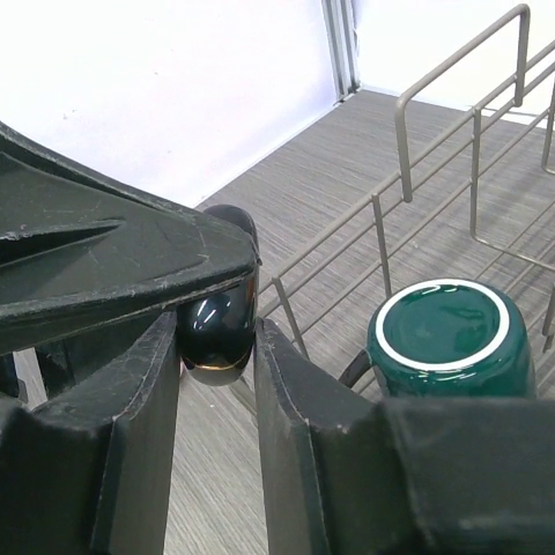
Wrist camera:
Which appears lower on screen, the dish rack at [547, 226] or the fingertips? the fingertips
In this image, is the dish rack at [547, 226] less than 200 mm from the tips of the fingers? no
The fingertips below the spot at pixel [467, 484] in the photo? no
